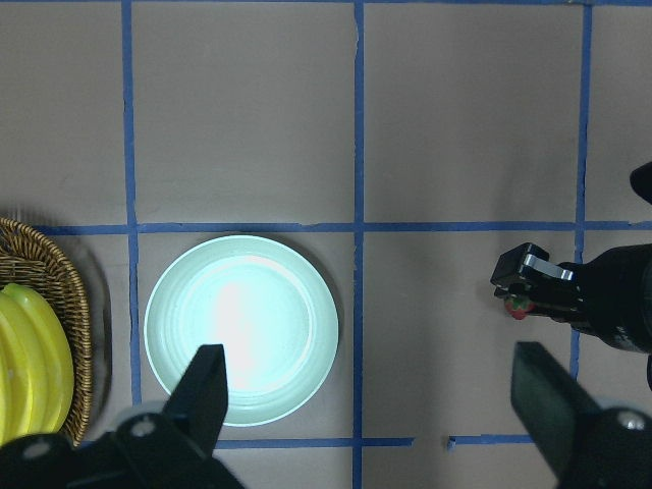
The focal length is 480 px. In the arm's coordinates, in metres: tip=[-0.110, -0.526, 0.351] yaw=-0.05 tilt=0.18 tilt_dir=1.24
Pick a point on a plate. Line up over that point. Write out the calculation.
Plate: at (242, 292)
Going straight down, the gripper lands at: (337, 266)
Offset right in the image: about -0.099 m
Offset up in the image: about -0.025 m
Image right, in the arm's axes = (cos(yaw), sin(yaw)) = (cos(-0.05), sin(-0.05)) = (0.999, -0.050)
Image up, in the arm's axes = (-sin(yaw), cos(yaw)) = (0.050, 0.999)
Move = offset right * image right + offset up * image up = -0.099 * (0.999, -0.050) + (-0.025) * (0.050, 0.999) = (-0.100, -0.020) m
Target = tip + move = (-0.110, -0.526) + (-0.100, -0.020) = (-0.210, -0.546) m
Distance to move = sqrt((-0.100)^2 + (-0.020)^2) = 0.102 m
Lined up already (within 0.02 m)? 0.102 >= 0.02, so no
